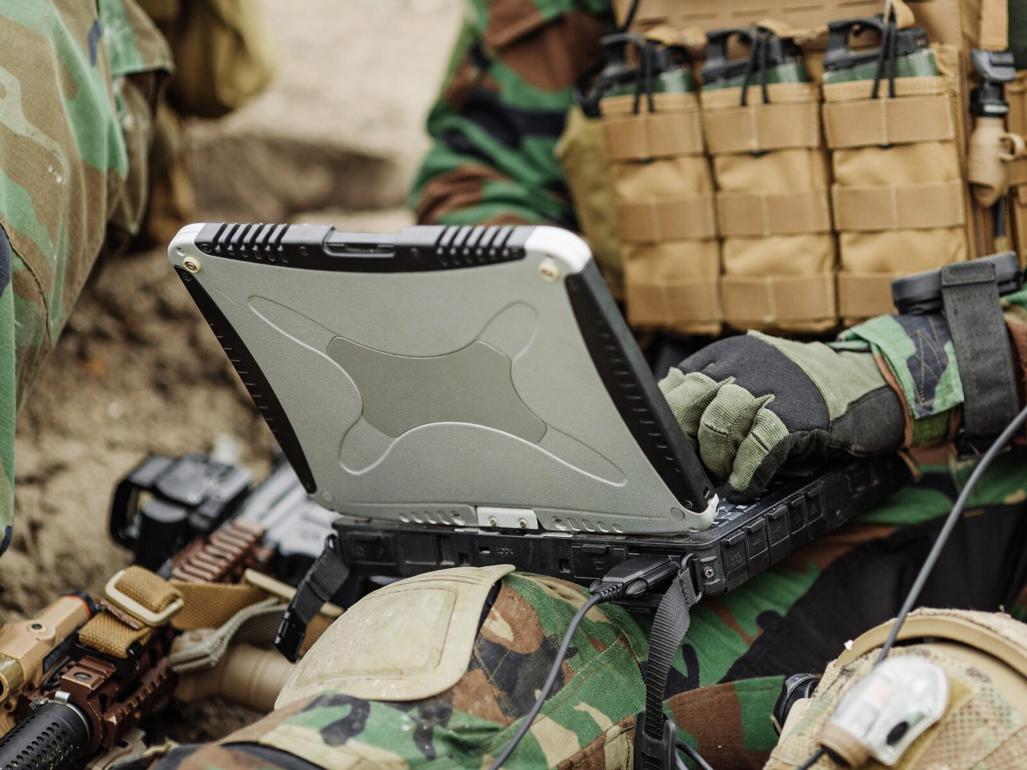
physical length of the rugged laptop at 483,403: 32.7 cm.
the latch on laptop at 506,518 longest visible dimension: 3.0 cm.
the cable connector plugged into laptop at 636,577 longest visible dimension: 4.5 cm.
